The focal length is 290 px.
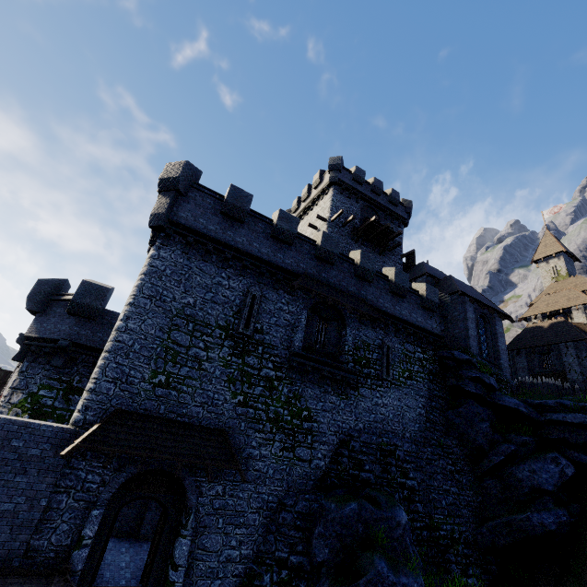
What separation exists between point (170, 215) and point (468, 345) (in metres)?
22.5

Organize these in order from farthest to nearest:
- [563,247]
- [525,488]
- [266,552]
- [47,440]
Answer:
[563,247]
[525,488]
[266,552]
[47,440]

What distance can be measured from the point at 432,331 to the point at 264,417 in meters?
13.6

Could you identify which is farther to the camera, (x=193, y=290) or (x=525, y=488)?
(x=525, y=488)

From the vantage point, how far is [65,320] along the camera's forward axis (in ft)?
50.3

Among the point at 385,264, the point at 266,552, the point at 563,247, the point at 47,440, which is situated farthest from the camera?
the point at 563,247

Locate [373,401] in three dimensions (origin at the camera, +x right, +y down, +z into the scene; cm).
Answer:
(460, 619, 1699)

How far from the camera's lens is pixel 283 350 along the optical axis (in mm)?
15302

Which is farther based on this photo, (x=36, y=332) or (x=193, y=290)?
(x=36, y=332)

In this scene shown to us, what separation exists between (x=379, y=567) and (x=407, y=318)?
13388 millimetres

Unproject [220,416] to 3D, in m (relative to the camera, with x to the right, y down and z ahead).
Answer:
(-3.18, 5.34, 12.86)

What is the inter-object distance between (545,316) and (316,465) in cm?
3510

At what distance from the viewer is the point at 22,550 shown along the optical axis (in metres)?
8.91

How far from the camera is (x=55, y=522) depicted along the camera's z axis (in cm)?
950

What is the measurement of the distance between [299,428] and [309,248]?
391 inches

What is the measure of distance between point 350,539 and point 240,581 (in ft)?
14.7

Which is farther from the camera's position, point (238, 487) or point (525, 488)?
point (525, 488)

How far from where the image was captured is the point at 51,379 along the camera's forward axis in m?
14.4

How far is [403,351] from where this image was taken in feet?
63.6

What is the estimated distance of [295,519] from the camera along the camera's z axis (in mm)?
12474

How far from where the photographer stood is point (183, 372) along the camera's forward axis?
1272cm

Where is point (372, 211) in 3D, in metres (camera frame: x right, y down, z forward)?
(8.62, -8.95, 32.12)

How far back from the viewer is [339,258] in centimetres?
1880
